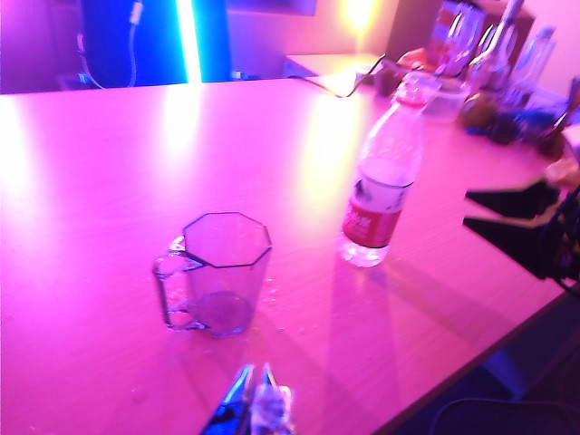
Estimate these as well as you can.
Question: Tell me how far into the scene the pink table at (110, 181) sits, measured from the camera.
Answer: 23.4 inches.

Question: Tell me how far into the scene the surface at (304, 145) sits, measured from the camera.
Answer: 31.3 inches.

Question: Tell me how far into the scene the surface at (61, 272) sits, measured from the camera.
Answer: 17.6 inches.

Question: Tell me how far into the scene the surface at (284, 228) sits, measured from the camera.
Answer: 22.5 inches.

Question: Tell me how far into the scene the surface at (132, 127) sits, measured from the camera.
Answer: 29.1 inches.

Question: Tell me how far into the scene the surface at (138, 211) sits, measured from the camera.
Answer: 21.7 inches.

